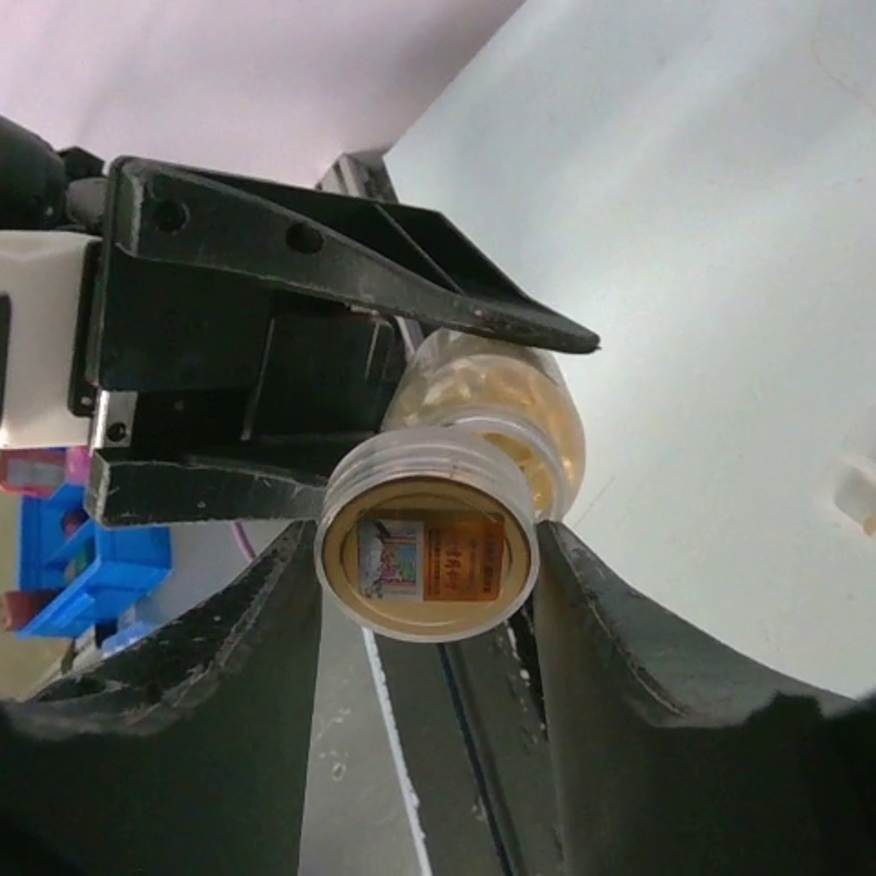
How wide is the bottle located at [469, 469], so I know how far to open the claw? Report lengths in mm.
The bottle located at [469, 469]: about 33 mm.
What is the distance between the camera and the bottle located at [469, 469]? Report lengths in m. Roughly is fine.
Close to 0.13 m.
